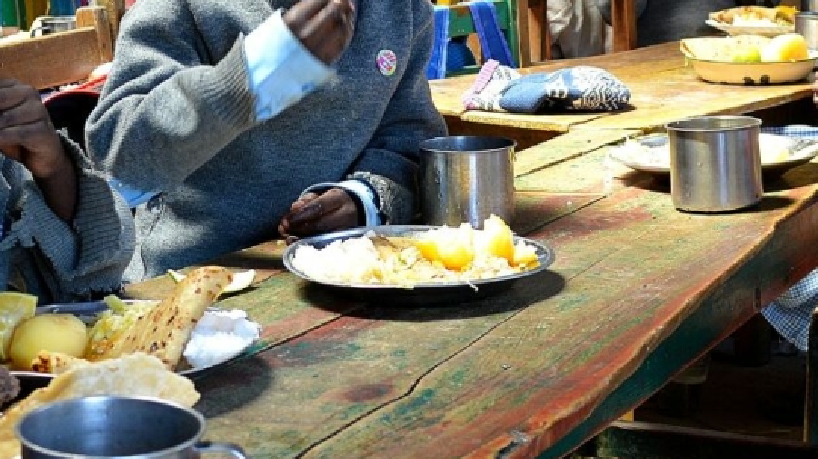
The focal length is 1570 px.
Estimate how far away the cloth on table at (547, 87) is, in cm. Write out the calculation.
Endpoints: (466, 90), (630, 97)
True size ~ 33.0 cm
Size in the image = sqrt((630 - 466)**2 + (97 - 90)**2) = 164 px
Depth = focal length * true size / size in the image = 1570 * 33.0 / 164 = 315.9 cm
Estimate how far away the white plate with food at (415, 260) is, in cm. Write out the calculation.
Endpoints: (287, 270), (547, 250)
True size ~ 29.3 cm
Size in the image = sqrt((547 - 287)**2 + (270 - 250)**2) = 261 px
Depth = focal length * true size / size in the image = 1570 * 29.3 / 261 = 176.2 cm
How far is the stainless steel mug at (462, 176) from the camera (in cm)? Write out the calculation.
Endpoints: (420, 181), (514, 181)
True size ~ 12.1 cm
Size in the image = 514 - 420 = 94 px
Depth = focal length * true size / size in the image = 1570 * 12.1 / 94 = 202.1 cm
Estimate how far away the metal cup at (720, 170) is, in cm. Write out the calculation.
Endpoints: (714, 116), (714, 213)
True size ~ 13.3 cm
Size in the image = 213 - 116 = 97 px
Depth = focal length * true size / size in the image = 1570 * 13.3 / 97 = 215.3 cm
